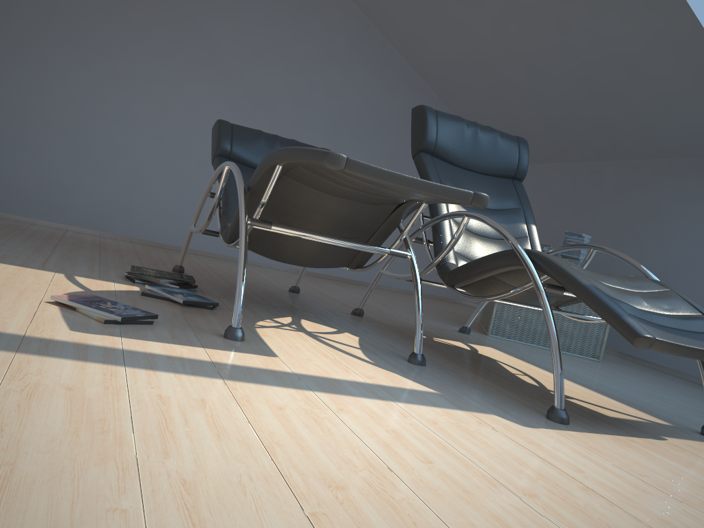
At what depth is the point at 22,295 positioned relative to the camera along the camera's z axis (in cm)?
212

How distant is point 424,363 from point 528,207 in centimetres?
140

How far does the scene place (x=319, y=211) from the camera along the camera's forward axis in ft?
8.49

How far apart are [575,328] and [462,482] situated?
2.96m

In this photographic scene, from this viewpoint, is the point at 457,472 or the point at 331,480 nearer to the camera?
the point at 331,480

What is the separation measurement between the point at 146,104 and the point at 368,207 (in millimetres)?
3161

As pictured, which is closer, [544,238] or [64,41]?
[64,41]

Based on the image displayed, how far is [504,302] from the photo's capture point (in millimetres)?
2591

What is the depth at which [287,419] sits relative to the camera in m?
1.42

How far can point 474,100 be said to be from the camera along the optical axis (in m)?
5.59

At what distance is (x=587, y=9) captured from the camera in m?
3.78

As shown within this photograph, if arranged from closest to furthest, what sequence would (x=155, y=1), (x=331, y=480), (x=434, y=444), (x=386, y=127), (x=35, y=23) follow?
(x=331, y=480) → (x=434, y=444) → (x=35, y=23) → (x=155, y=1) → (x=386, y=127)

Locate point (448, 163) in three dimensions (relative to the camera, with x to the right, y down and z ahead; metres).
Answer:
(0.54, -0.56, 3.40)

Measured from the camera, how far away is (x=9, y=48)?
4.59m

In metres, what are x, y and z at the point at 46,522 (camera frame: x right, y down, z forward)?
(-0.40, 0.34, 0.79)

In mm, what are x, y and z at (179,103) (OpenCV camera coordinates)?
(-1444, -1341, 5093)

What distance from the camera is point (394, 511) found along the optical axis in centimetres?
105

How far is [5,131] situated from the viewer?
4.64m

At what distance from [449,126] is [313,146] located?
34.5 inches

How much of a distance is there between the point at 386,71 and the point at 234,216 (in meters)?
3.56

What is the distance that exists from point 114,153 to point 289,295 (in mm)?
2187

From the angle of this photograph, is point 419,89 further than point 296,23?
Yes

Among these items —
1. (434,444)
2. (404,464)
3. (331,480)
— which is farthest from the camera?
(434,444)
